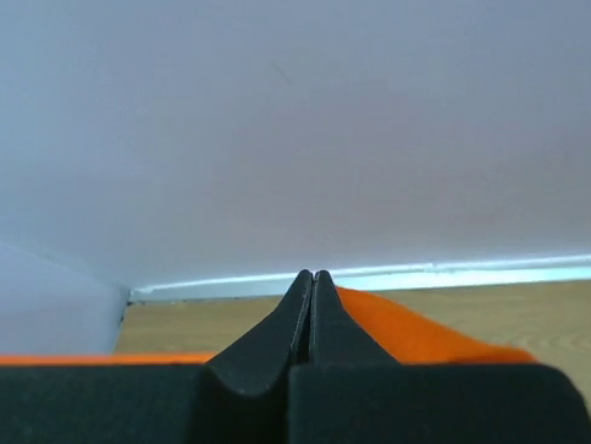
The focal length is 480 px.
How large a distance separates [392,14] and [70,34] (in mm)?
220

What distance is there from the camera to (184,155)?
17.84 inches

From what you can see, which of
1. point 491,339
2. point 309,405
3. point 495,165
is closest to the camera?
point 309,405

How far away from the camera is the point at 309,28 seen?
0.287 metres

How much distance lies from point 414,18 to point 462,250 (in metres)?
0.317

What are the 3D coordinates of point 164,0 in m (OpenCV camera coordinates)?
(-0.079, -0.133, 0.292)

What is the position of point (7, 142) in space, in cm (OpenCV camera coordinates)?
(-28.5, -7.9, 49.4)

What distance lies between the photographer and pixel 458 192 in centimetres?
42.1

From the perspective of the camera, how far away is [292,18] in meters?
0.283

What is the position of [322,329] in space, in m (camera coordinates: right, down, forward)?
(0.006, 0.021, 0.095)

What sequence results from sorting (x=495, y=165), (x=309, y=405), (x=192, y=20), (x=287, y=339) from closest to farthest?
(x=309, y=405)
(x=287, y=339)
(x=192, y=20)
(x=495, y=165)

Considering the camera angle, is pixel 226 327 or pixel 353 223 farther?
pixel 226 327

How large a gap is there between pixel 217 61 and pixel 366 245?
296mm

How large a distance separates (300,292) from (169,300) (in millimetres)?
762

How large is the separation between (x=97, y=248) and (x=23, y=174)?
8.78 inches

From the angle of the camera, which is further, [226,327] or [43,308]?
[43,308]

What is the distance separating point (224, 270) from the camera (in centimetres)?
74.4

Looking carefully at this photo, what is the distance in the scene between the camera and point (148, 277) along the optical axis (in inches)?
33.86

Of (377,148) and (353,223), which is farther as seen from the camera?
(353,223)

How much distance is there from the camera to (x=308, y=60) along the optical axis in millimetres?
312

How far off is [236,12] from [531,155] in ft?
0.785

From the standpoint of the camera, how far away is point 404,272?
58.1cm

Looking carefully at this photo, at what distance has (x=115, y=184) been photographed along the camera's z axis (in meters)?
0.537
